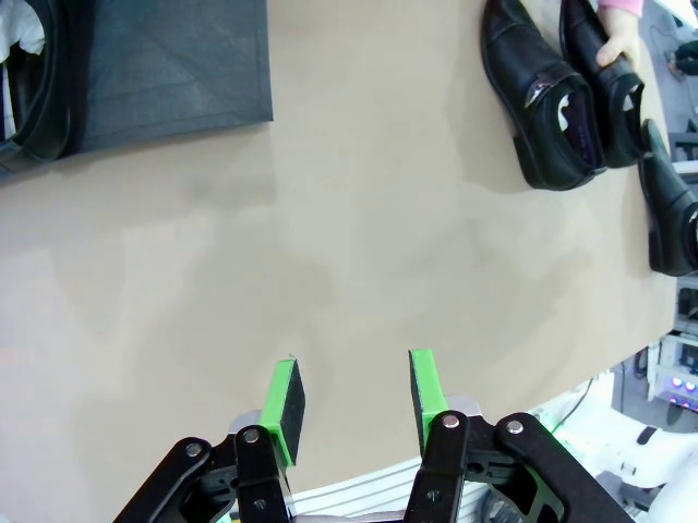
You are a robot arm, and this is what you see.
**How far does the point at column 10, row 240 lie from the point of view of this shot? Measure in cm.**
Its depth is about 28.7 centimeters.

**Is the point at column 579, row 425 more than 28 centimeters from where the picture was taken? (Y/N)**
Y

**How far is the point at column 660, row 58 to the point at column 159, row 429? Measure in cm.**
Estimated: 326.2 centimeters.

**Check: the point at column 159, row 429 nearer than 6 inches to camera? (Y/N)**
N

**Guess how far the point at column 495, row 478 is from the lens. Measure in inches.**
About 3.8 inches.

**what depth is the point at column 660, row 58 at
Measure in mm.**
Around 1872 millimeters.

